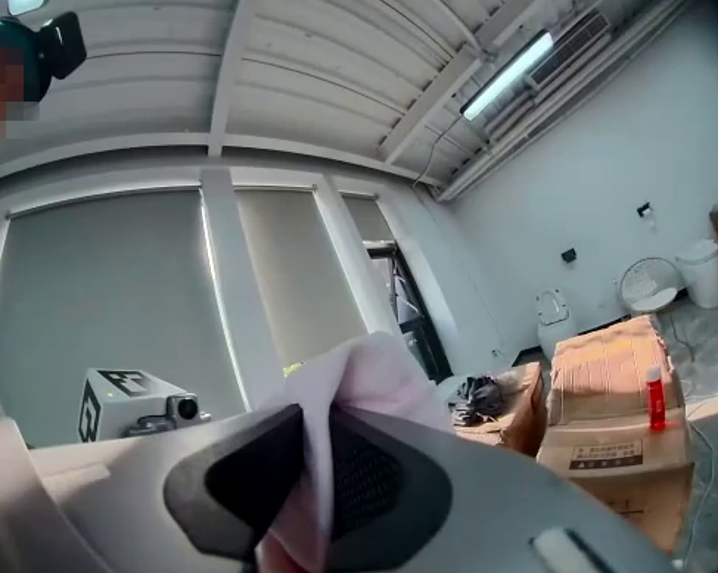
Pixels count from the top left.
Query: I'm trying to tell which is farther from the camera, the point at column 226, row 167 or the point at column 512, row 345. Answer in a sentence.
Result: That would be the point at column 512, row 345.
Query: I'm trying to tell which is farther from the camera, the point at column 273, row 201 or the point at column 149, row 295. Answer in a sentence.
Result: That would be the point at column 273, row 201.
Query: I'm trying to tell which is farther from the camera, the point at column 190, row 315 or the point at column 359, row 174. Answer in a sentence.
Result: That would be the point at column 359, row 174.
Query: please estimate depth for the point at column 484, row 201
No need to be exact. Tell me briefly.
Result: Approximately 3.1 m.
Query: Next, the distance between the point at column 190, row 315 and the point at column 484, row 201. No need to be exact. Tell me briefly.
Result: approx 3.7 m
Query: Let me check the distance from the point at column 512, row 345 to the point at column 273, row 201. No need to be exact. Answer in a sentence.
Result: The distance is about 3.4 m.
